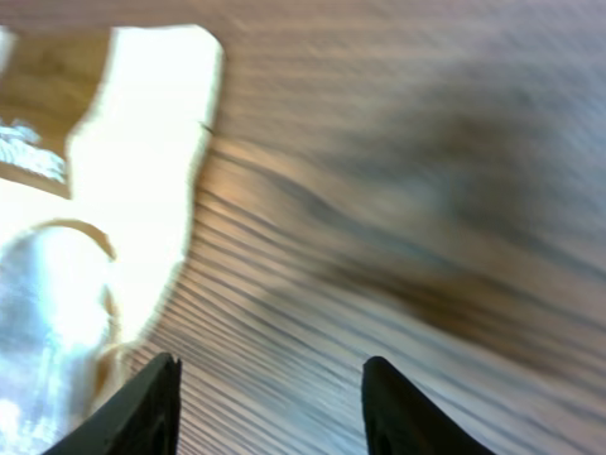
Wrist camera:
estimated depth of the surface at (298, 398) (centimetres): 13.1
the surface at (139, 247) farther than the surface at (457, 212) by (centimetres): 2.6
the surface at (25, 271) depth from viewpoint (centimetres): 15.3
the surface at (284, 384) to the surface at (394, 73) depth separation (centimetres): 2.2
distance between the surface at (394, 73) and the surface at (139, 247) (centimetres): 9.5
the surface at (503, 344) camera distance (centimetres): 10.6
